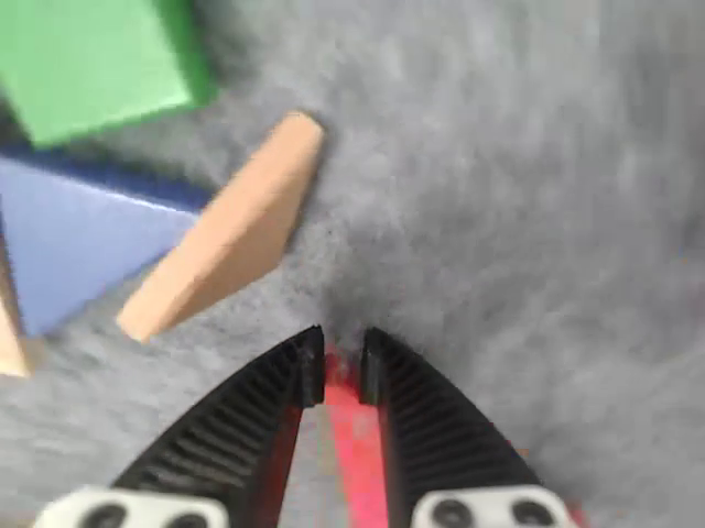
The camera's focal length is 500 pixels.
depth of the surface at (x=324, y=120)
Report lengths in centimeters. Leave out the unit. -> 9.2
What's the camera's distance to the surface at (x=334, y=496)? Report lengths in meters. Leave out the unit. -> 0.161
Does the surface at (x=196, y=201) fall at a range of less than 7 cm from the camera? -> No.
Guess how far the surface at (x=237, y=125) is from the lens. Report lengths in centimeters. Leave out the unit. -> 9.4
